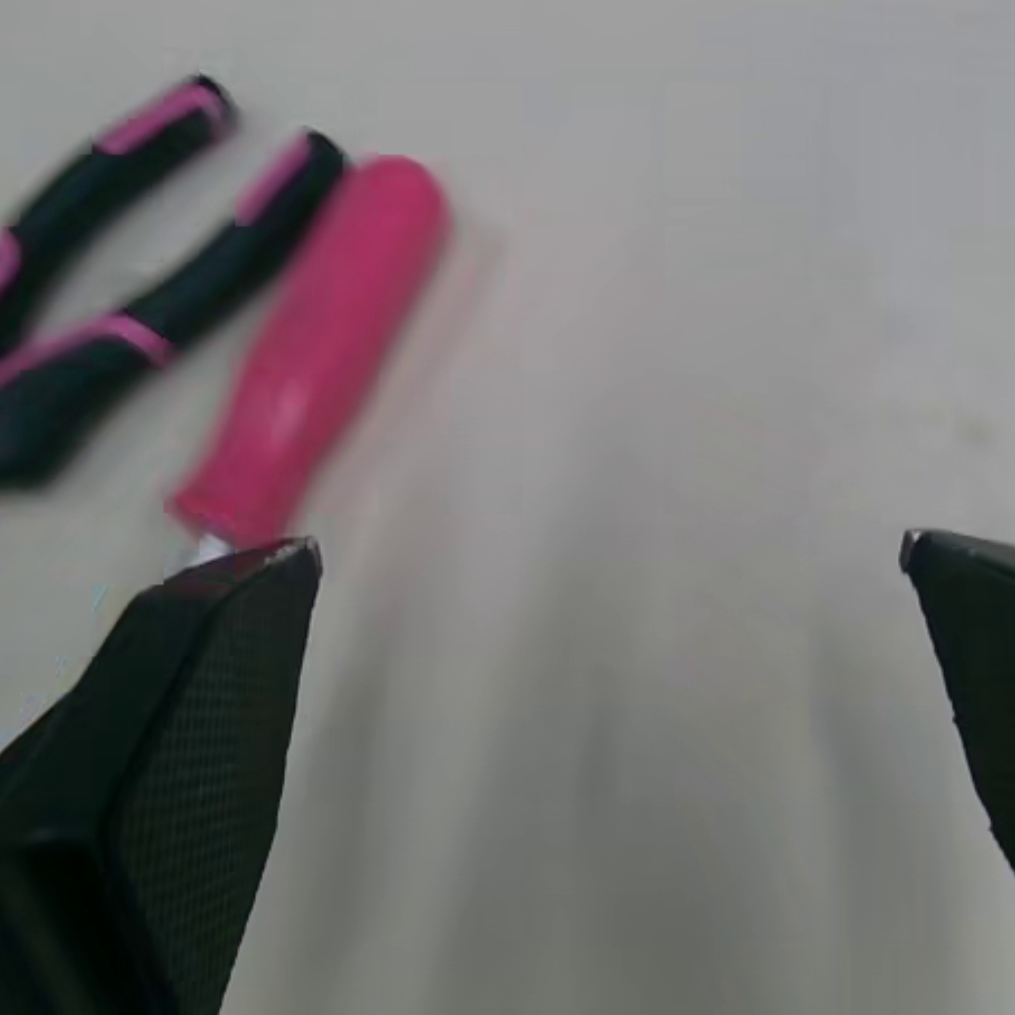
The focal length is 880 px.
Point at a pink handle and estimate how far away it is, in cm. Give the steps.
Location: (355, 281)
Opposite edges: (265, 325), (372, 380)
Apparent size = sqrt((372 - 265)^2 + (380 - 325)^2) = 120 px
Physical size: about 2.1 cm
Depth = focal length * physical size / apparent size = 880 * 2.1 / 120 = 15.4 cm
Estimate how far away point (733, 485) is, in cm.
15.3
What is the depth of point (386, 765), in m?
0.136
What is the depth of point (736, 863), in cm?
12.4
